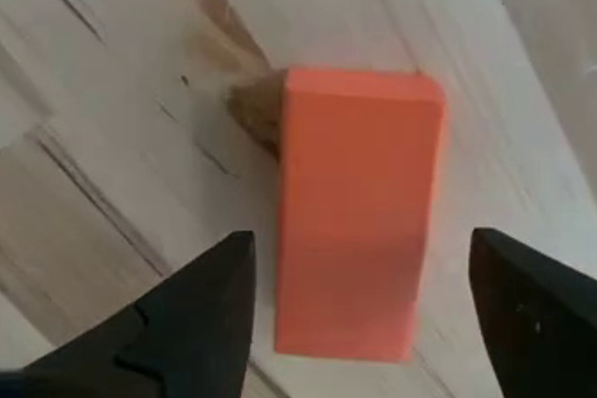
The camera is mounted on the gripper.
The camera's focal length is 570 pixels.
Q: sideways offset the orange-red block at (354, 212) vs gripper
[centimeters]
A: left 0.3 centimeters
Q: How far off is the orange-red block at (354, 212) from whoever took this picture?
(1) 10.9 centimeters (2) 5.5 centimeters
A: 1
